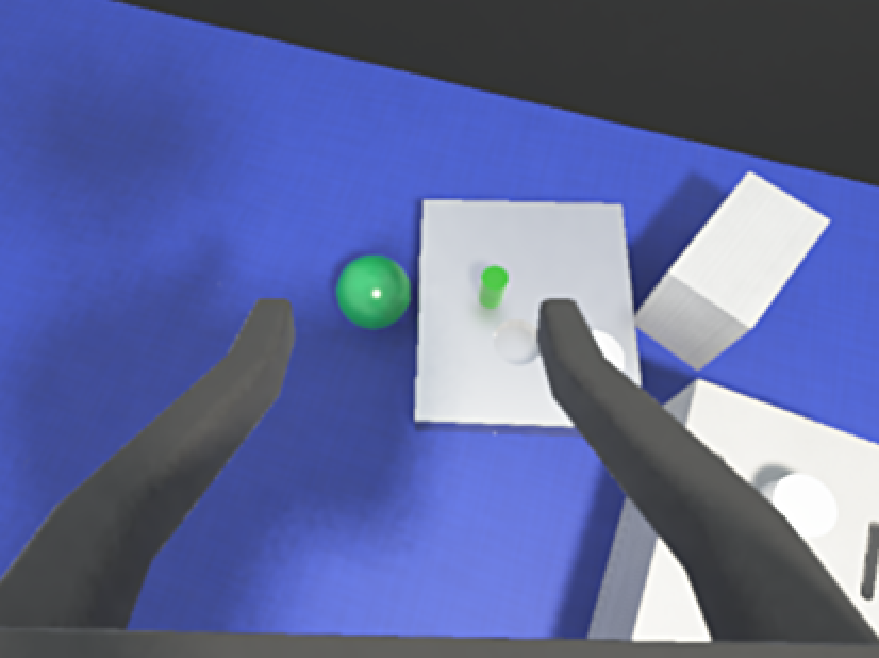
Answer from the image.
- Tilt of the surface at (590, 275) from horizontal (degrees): 0
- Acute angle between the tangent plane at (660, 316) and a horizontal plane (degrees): 90
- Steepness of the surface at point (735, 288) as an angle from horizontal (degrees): 0
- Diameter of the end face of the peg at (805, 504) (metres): 0.022
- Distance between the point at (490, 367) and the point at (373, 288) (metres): 0.072
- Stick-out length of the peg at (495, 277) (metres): 0.024
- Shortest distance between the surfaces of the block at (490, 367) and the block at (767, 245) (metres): 0.005
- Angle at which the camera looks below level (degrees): 69
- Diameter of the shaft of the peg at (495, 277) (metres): 0.014
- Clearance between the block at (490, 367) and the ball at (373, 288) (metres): 0.005
